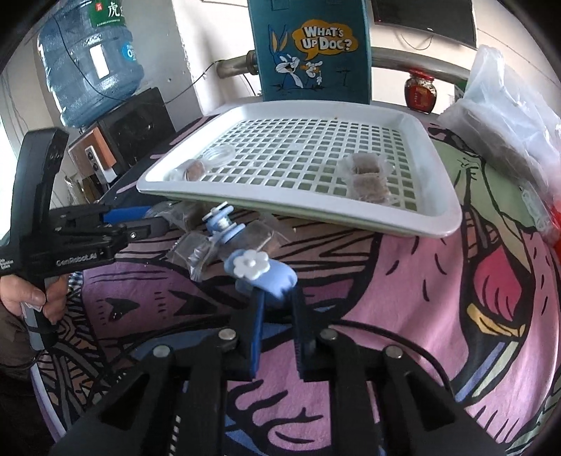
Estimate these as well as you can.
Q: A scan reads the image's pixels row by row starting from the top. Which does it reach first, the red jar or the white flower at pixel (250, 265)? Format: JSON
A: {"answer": "the red jar"}
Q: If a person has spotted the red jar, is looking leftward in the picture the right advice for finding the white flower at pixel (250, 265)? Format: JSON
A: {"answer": "yes"}
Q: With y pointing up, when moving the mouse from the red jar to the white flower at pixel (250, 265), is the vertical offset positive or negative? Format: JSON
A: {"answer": "negative"}
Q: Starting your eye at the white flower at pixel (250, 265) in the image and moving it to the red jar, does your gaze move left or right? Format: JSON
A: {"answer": "right"}
